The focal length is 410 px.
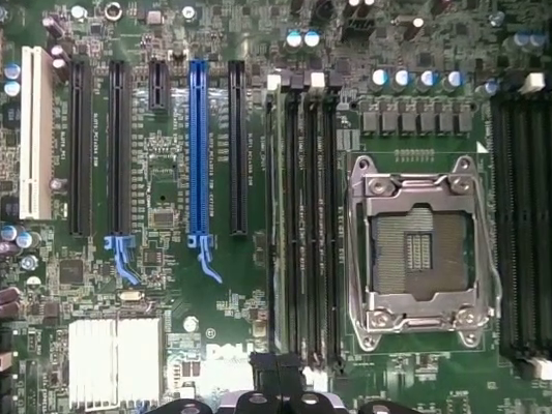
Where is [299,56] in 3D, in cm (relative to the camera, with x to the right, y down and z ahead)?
(1.3, -8.2, 22.3)

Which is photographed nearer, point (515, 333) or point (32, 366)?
point (32, 366)

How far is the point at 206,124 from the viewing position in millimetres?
209

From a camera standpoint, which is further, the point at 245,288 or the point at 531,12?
the point at 531,12

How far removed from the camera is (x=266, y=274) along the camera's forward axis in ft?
0.698

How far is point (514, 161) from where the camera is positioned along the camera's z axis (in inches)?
8.99

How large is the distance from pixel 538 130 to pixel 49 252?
0.270 metres

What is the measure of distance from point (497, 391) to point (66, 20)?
0.305 meters

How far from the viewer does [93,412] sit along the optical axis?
201 mm

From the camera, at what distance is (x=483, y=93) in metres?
0.227

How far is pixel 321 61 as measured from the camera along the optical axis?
0.734 feet

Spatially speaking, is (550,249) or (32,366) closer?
(32,366)

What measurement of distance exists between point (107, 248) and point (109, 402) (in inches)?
3.01

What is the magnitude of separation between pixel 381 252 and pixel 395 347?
2.01 inches

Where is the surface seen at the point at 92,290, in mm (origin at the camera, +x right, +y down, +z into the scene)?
(-95, 43, 205)

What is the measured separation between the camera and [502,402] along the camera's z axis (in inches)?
8.68

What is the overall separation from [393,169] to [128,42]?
157 mm

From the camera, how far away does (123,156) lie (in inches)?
8.08

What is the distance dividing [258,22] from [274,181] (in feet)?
0.288

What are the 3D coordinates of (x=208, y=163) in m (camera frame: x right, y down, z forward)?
(-0.035, -0.023, 0.213)

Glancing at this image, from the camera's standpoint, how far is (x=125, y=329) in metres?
0.199
